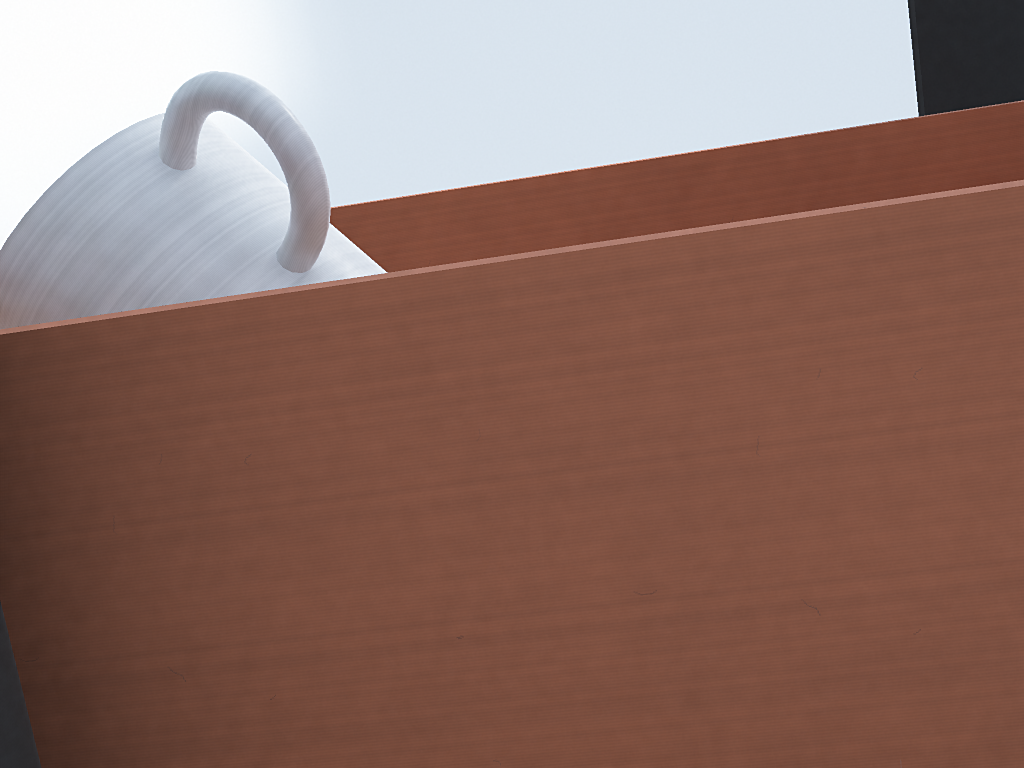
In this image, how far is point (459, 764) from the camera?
0.826 feet

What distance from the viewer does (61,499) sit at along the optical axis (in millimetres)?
249

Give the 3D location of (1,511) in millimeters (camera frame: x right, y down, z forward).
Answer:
(-96, 24, 251)

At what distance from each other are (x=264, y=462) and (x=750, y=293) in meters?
0.09

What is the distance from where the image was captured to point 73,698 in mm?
258

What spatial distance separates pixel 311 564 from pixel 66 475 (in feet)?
0.16

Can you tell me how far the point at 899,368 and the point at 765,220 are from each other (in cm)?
3.4

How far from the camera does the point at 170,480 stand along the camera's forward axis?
246mm

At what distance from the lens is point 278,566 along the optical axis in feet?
0.81

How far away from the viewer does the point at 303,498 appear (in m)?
0.24

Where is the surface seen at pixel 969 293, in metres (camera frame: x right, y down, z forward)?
(0.077, -0.015, 0.223)

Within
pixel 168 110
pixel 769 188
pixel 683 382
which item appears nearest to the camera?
pixel 683 382

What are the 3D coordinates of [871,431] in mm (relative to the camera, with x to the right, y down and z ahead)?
(62, 8, 230)

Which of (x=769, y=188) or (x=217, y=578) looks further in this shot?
(x=769, y=188)

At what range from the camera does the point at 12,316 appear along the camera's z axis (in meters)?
0.35

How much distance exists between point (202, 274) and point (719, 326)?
0.16 meters

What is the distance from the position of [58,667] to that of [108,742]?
0.02 metres

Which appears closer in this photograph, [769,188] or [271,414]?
[271,414]

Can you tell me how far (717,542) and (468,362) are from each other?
0.179 ft

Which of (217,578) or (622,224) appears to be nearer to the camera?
(217,578)

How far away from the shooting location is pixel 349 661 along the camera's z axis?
0.25 m

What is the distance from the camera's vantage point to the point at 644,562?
239 millimetres

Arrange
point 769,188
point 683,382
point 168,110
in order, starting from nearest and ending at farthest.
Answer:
point 683,382, point 168,110, point 769,188
